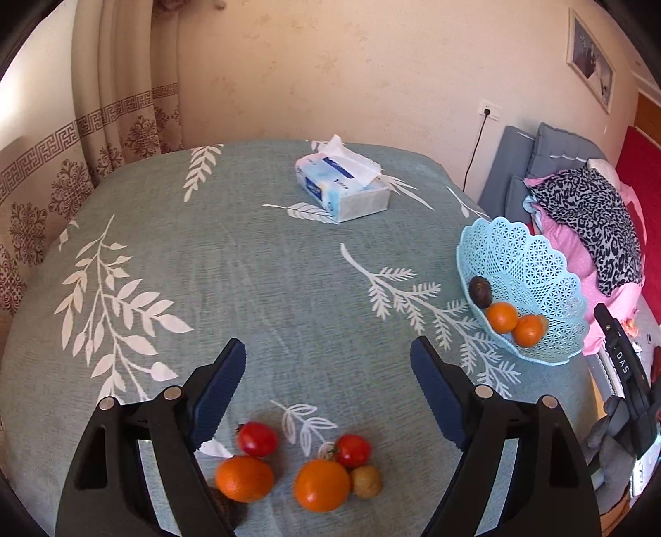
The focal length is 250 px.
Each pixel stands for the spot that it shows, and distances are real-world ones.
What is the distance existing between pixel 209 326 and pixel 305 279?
11.0 centimetres

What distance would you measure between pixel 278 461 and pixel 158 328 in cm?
16.6

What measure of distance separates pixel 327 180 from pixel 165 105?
2.969 feet

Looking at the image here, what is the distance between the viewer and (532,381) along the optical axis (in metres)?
0.20

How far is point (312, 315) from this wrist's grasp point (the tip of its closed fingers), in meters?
0.11

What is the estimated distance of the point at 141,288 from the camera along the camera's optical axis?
231mm

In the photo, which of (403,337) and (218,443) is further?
(403,337)

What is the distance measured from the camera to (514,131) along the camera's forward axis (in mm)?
1017

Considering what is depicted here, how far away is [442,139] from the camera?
3.633 ft

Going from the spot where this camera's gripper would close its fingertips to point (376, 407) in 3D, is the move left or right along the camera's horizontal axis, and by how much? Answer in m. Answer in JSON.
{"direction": "right", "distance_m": 0.040}

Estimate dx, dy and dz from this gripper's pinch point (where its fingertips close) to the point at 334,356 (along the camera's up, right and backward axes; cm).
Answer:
(-3.9, 0.6, -8.6)

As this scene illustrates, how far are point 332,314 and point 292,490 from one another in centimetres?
16.5

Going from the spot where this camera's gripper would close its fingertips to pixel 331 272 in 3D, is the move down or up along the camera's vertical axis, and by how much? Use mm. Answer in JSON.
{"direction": "up", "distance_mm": 35}

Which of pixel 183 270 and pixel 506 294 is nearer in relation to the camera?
pixel 183 270

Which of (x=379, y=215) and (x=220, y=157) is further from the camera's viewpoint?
(x=220, y=157)

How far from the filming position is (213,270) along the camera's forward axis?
0.861ft

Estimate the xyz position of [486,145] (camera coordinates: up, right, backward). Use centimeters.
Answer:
(75.0, 93.5, -114.4)

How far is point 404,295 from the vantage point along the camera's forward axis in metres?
0.27

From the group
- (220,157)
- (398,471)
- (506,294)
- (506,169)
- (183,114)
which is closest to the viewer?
(398,471)

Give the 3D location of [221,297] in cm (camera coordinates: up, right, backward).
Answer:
(-2.5, -10.7, -24.2)

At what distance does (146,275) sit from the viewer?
0.24 meters

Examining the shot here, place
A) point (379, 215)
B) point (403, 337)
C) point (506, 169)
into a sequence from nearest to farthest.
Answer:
1. point (403, 337)
2. point (379, 215)
3. point (506, 169)

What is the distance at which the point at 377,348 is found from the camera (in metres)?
0.23

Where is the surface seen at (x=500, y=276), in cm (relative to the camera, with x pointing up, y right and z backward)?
(-0.5, 24.4, -29.9)

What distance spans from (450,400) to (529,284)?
0.33 meters

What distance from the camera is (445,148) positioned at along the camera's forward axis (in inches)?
45.15

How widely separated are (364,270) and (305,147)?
305 millimetres
